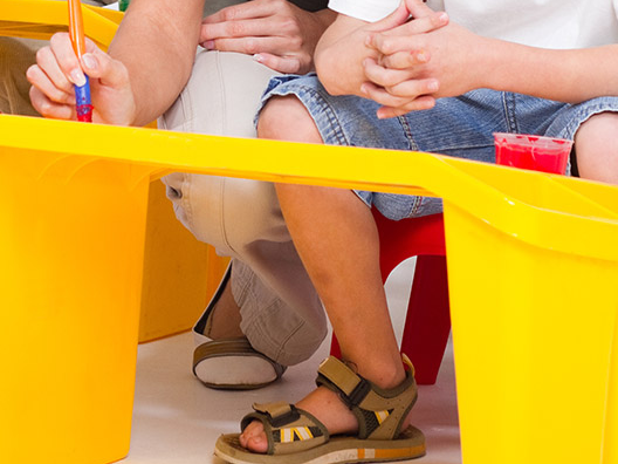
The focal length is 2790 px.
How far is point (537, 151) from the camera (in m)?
2.471
